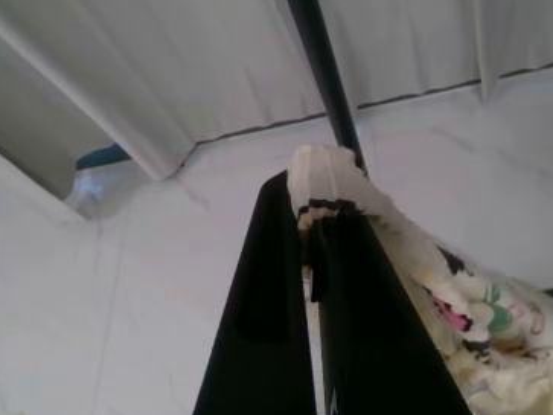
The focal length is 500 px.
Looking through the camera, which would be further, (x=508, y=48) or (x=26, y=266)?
(x=26, y=266)

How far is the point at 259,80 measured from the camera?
142.4 cm

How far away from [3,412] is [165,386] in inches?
20.48

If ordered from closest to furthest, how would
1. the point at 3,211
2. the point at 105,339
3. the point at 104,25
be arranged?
1. the point at 104,25
2. the point at 105,339
3. the point at 3,211

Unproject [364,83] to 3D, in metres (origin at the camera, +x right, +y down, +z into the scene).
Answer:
(0.254, -0.358, 1.434)

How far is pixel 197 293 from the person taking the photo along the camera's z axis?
54.27 inches

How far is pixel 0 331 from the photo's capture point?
5.010 feet

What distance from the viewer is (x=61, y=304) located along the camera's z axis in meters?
1.50

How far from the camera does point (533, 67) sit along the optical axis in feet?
4.50

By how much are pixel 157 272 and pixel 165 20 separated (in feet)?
2.30

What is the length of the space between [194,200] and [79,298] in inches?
17.96

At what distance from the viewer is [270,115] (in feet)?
5.06

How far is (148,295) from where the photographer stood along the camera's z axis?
1.43 m

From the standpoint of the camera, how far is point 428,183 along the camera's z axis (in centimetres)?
132.9

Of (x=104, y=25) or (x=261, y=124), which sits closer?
(x=104, y=25)

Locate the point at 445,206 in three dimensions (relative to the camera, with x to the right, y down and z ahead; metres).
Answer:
(0.431, -0.002, 1.282)

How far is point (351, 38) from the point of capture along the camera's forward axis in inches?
51.86

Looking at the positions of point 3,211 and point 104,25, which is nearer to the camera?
point 104,25

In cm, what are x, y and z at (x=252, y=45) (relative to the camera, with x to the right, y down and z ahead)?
(-6.3, -42.0, 127.5)

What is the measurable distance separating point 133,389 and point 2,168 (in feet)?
2.25

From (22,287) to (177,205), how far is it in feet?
1.92

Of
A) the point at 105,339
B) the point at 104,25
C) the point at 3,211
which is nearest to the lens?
the point at 104,25

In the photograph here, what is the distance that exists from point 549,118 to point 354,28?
1.831ft
